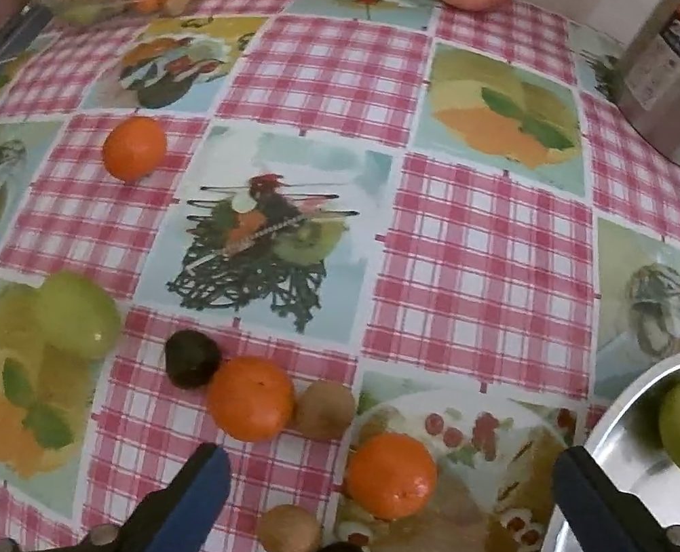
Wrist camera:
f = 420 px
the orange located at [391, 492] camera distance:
139 millimetres
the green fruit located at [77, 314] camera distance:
160 millimetres
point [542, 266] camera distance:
204 millimetres
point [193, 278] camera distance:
200 millimetres
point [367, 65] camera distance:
254 millimetres
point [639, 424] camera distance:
169 millimetres
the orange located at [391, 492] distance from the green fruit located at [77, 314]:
153 millimetres
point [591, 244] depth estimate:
211 millimetres
